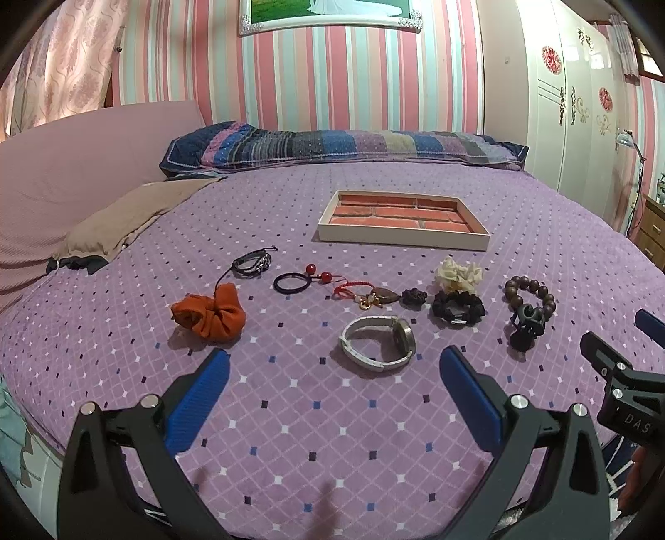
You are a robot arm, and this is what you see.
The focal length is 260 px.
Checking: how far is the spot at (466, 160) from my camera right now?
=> approximately 1221 mm
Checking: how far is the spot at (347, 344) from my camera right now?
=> approximately 252 mm
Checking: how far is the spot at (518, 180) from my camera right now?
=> approximately 988 mm
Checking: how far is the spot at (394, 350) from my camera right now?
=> approximately 267 mm
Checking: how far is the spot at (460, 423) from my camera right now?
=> approximately 190 mm
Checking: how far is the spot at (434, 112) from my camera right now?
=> approximately 1591 mm
